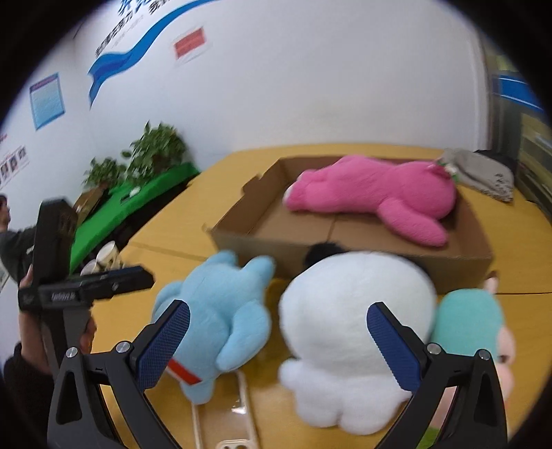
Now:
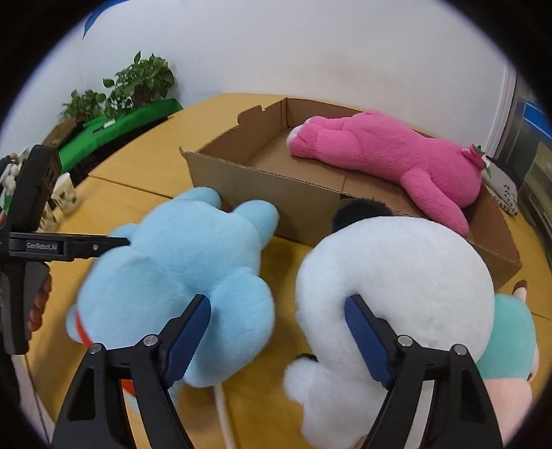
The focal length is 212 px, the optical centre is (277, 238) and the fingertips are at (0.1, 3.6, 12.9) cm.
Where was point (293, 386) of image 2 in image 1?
[285, 378]
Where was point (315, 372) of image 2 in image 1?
[299, 368]
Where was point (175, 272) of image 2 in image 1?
[210, 307]
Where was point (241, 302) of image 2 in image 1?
[247, 320]
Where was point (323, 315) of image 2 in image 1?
[291, 329]
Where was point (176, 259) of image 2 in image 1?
[209, 300]
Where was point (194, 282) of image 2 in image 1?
[222, 312]
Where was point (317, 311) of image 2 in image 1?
[288, 326]
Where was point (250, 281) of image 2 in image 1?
[255, 309]
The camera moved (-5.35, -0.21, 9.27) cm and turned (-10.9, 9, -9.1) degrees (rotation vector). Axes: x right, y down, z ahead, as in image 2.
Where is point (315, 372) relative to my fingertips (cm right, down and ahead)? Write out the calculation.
Same point in image 1: (299, 368)
Lens distortion: too large to triangulate
Depth ≈ 11.5 cm
Right of the camera ≈ 2.4 cm
Down from the camera ≈ 8.6 cm
From the fingertips = (right, down, depth) − fingertips = (2.4, 8.6, 11.5) − (0.1, 3.6, 12.9) = (2.3, 5.0, -1.4) cm
Is that point where the fingertips would close? no
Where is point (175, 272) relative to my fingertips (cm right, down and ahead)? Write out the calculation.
Same point in image 1: (210, 307)
Lens distortion: too large to triangulate
Depth ≈ 12.7 cm
Right of the camera ≈ -6.7 cm
Down from the camera ≈ 2.2 cm
From the fingertips = (right, down, depth) − fingertips = (-6.7, 2.2, 12.7) − (0.1, 3.6, 12.9) = (-6.8, -1.4, -0.2) cm
Is that point where the fingertips would close? no
